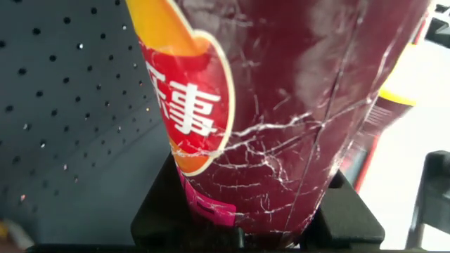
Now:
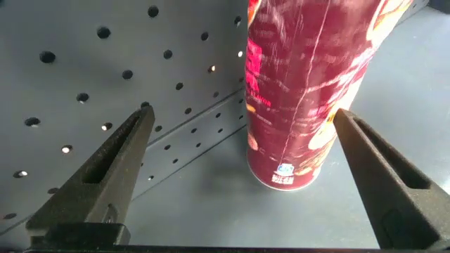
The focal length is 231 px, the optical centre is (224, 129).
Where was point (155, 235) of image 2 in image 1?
[98, 197]
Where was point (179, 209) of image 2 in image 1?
[112, 180]
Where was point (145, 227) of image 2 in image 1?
[90, 194]
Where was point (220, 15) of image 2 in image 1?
[120, 66]
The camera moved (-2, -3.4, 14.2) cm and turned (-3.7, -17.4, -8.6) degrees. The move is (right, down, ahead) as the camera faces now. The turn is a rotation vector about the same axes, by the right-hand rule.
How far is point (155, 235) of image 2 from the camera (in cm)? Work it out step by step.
Match in image 1: (98, 197)
Lens distortion: small
With the camera's turn undone = (98, 197) rotated by (3.7, 17.4, 8.6) degrees = (173, 162)
Shift in y = 162 - 235 = -73 px
Pixels from centre = 162 - 129 = 33 px
Depth = (focal length * move down - pixels from centre * move ahead) / shift = (231 * (-3.4) - 33 * 14.2) / (-73) = (-785.4 - 468.6) / (-73) = -1254 / (-73) = 17.2 cm
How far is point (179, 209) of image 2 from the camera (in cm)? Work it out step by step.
Match in image 1: (112, 180)
Lens distortion: small
With the camera's turn undone = (112, 180) rotated by (3.7, 17.4, 8.6) degrees = (186, 150)
Shift in y = 150 - 209 = -59 px
Pixels from centre = 150 - 129 = 21 px
Depth = (focal length * move down - pixels from centre * move ahead) / shift = (231 * (-3.4) - 21 * 14.2) / (-59) = (-785.4 - 298.2) / (-59) = -1083.6 / (-59) = 18.4 cm
